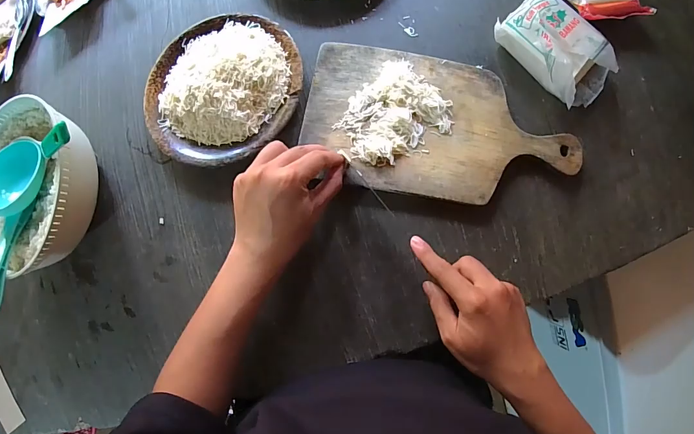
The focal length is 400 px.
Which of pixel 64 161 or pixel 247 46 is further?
pixel 247 46

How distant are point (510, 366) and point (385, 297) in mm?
153

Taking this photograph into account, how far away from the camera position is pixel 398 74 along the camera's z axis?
0.413 m

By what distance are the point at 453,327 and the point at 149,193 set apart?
1.198 ft

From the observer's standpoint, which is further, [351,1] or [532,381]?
[351,1]

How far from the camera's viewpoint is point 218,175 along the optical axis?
0.426 metres

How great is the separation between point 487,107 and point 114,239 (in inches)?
18.27

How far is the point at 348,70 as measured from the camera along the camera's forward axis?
0.417 m

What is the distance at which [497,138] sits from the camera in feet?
1.341

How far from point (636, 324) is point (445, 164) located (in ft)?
1.383

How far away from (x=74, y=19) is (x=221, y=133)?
37.7 centimetres

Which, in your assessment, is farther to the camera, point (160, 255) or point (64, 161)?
point (160, 255)

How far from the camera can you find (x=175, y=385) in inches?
12.53

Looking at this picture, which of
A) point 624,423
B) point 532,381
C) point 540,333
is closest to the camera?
point 532,381

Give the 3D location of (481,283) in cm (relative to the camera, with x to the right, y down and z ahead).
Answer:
(11.9, 5.8, 33.5)

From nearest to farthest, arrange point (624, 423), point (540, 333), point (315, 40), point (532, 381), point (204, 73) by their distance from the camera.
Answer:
point (532, 381)
point (204, 73)
point (315, 40)
point (624, 423)
point (540, 333)

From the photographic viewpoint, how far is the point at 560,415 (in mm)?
298

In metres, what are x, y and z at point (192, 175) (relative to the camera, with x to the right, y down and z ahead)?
(-0.176, -0.049, 0.428)

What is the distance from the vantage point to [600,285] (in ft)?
1.667

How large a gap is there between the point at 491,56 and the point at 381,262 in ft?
0.920

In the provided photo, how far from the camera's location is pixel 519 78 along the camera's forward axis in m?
0.429

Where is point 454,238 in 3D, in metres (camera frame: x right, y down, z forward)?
(0.115, 0.022, 0.416)

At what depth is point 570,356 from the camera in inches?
25.74
